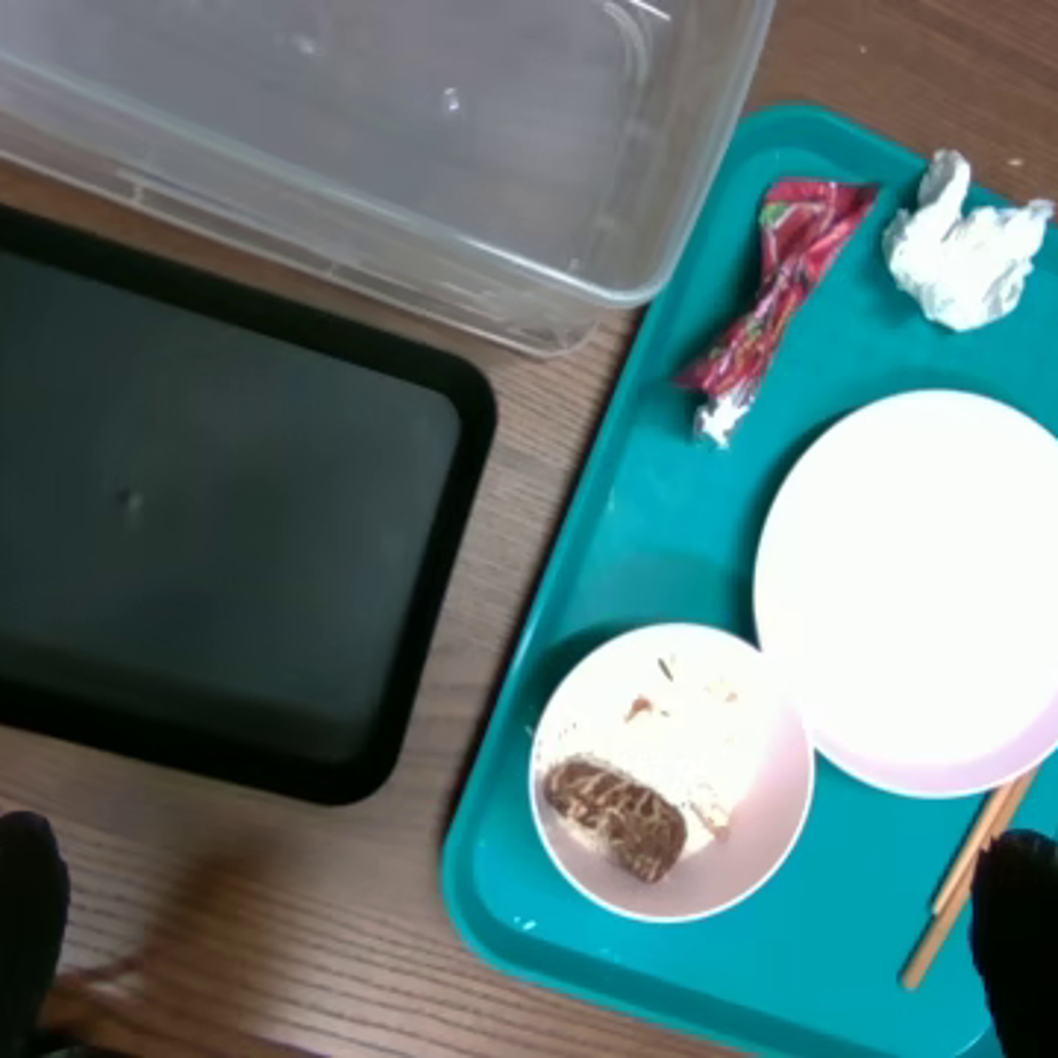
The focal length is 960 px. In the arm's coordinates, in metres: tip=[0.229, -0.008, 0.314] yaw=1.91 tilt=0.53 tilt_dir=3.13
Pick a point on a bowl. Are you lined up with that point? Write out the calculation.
Bowl: at (765, 759)
Where the gripper would land: (371, 635)
Gap right in the image ≈ 0.166 m
Gap up in the image ≈ -0.051 m
Image right, in the arm's axes = (cos(yaw), sin(yaw)) = (cos(1.91), sin(1.91)) = (-0.333, 0.943)
Image up, in the arm's axes = (-sin(yaw), cos(yaw)) = (-0.943, -0.333)
Move = gap right × image right + gap up × image up = 0.166 × (-0.333, 0.943) + (-0.051) × (-0.943, -0.333) = (-0.007, 0.174) m
Target = tip + move = (0.229, -0.008) + (-0.007, 0.174) = (0.222, 0.166) m
Distance to move = √((-0.007)² + 0.174²) = 0.174 m
Lined up (within 0.02 m)? 0.174 ≥ 0.02, so no
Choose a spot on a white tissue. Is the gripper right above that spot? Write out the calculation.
White tissue: at (962, 254)
Where the gripper would land: (371, 635)
Gap right in the image ≈ 0.259 m
Gap up in the image ≈ 0.174 m
Image right, in the arm's axes = (cos(yaw), sin(yaw)) = (cos(1.91), sin(1.91)) = (-0.333, 0.943)
Image up, in the arm's axes = (-sin(yaw), cos(yaw)) = (-0.943, -0.333)
Move = gap right × image right + gap up × image up = 0.259 × (-0.333, 0.943) + 0.174 × (-0.943, -0.333) = (-0.250, 0.186) m
Target = tip + move = (0.229, -0.008) + (-0.250, 0.186) = (-0.021, 0.178) m
Distance to move = √((-0.250)² + 0.186²) = 0.312 m
Lined up (within 0.02 m)? 0.312 ≥ 0.02, so no
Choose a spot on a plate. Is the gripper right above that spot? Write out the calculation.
Plate: at (936, 559)
Where the gripper would land: (371, 635)
Gap right in the image ≈ 0.265 m
Gap up in the image ≈ 0.036 m
Image right, in the arm's axes = (cos(yaw), sin(yaw)) = (cos(1.91), sin(1.91)) = (-0.333, 0.943)
Image up, in the arm's axes = (-sin(yaw), cos(yaw)) = (-0.943, -0.333)
Move = gap right × image right + gap up × image up = 0.265 × (-0.333, 0.943) + 0.036 × (-0.943, -0.333) = (-0.122, 0.238) m
Target = tip + move = (0.229, -0.008) + (-0.122, 0.238) = (0.107, 0.230) m
Distance to move = √((-0.122)² + 0.238²) = 0.267 m
Lined up (within 0.02 m)? 0.267 ≥ 0.02, so no
